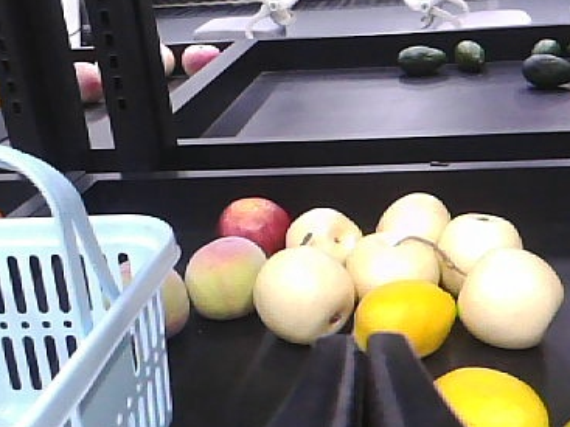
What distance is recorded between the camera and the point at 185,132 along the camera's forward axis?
3.898 ft

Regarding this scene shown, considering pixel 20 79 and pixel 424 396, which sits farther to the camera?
pixel 20 79

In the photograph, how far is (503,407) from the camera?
1.536ft

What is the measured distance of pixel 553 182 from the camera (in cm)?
81.1

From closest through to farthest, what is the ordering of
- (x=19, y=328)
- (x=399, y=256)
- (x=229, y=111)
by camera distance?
(x=19, y=328) < (x=399, y=256) < (x=229, y=111)

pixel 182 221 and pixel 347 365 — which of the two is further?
pixel 182 221

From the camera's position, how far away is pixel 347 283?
652mm

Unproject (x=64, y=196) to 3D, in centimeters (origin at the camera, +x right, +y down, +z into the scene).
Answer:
(-11.0, -0.9, 39.9)

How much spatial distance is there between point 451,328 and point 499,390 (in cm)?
17.5

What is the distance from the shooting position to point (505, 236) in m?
0.673

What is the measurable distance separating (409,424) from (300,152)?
2.906 ft

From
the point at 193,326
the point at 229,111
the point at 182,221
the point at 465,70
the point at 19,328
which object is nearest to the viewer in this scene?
the point at 19,328

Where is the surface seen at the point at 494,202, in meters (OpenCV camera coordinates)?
(0.231, -0.012, 0.833)

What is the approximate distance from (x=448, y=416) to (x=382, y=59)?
1578mm

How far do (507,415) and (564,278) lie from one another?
0.953ft

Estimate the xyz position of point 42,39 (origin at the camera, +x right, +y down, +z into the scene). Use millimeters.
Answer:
(-286, -207, 943)

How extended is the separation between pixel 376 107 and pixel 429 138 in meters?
0.399

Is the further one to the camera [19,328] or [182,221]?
[182,221]

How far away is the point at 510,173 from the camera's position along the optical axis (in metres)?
0.816

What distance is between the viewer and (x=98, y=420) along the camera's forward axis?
43.9cm

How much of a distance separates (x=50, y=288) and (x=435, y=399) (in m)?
0.524

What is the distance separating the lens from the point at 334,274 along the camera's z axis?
645 mm

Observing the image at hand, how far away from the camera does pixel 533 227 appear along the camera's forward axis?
827 mm
